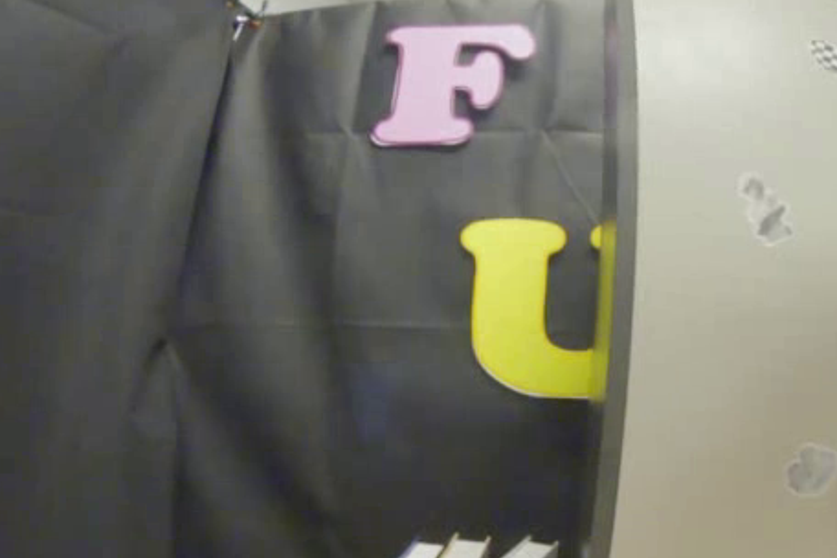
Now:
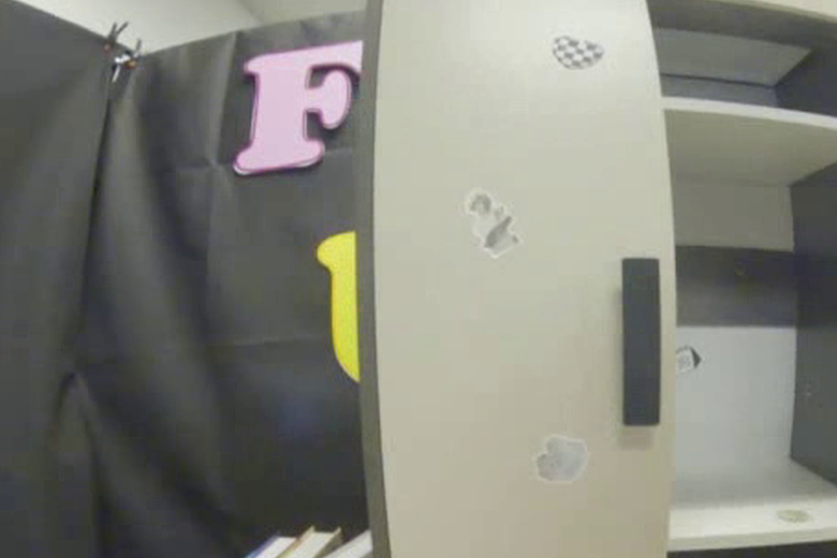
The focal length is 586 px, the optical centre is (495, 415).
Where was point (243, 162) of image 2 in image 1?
[382, 133]
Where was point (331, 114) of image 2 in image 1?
[482, 95]
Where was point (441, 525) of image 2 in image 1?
[672, 535]
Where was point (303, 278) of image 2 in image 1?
[443, 262]
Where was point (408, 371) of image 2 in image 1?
[663, 359]
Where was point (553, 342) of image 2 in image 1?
[818, 343]
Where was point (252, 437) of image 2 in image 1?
[366, 430]
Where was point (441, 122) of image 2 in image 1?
[709, 98]
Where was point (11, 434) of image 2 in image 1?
[90, 399]
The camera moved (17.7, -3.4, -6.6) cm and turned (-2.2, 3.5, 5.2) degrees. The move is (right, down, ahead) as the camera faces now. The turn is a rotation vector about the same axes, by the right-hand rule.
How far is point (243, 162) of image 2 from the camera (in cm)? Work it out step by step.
Same point in image 1: (382, 133)
Lens distortion: too large to triangulate
Estimated depth ~ 98.6 cm
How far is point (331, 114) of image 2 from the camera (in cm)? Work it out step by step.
Same point in image 1: (482, 95)
Lens distortion: too large to triangulate
Estimated depth ~ 99.5 cm
